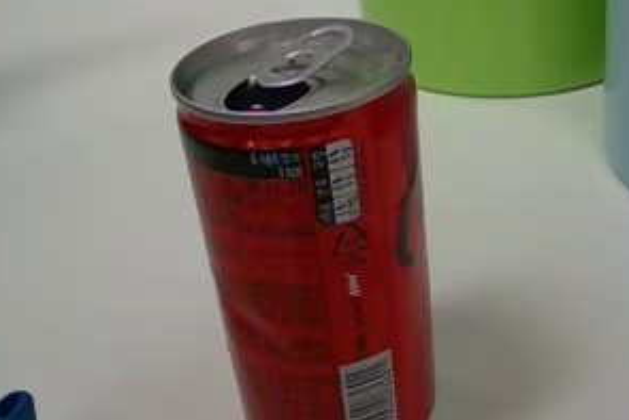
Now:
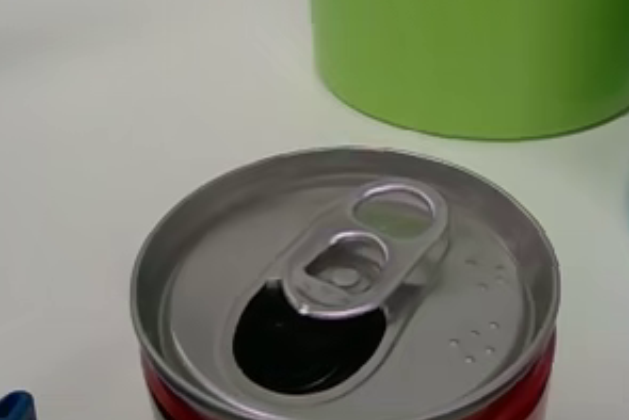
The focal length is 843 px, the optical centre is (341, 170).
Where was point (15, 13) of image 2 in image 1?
[129, 22]
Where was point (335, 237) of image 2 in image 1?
[289, 55]
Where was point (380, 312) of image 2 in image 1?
[305, 83]
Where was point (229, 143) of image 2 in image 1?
hidden
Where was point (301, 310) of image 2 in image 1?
[263, 85]
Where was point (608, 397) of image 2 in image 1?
[556, 260]
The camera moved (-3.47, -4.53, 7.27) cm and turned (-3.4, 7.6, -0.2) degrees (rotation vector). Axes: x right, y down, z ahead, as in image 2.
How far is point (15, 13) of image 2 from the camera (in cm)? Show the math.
Match in image 1: (129, 22)
Lens distortion: small
Corrected for the turn = (129, 22) rotated by (3.4, -7.6, 0.2) degrees = (2, -39)
Shift in y = -39 - 13 = -52 px
Pixels from centre = -39 - 170 = -209 px
Depth = (focal length * move down - pixels from centre * move ahead) / shift = (843 * (-4.53) - (-209) * 7.27) / (-52) = (-3818.79 - (-1519.43)) / (-52) = -2299.36 / (-52) = 44.2 cm
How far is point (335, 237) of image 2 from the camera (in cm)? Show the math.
Match in image 1: (289, 55)
Lens distortion: small
Corrected for the turn = (289, 55) rotated by (3.4, -7.6, 0.2) degrees = (175, 1)
Shift in y = 1 - 237 = -236 px
Pixels from centre = 1 - 170 = -169 px
Depth = (focal length * move down - pixels from centre * move ahead) / shift = (843 * (-4.53) - (-169) * 7.27) / (-236) = (-3818.79 - (-1228.63)) / (-236) = -2590.16 / (-236) = 11.0 cm
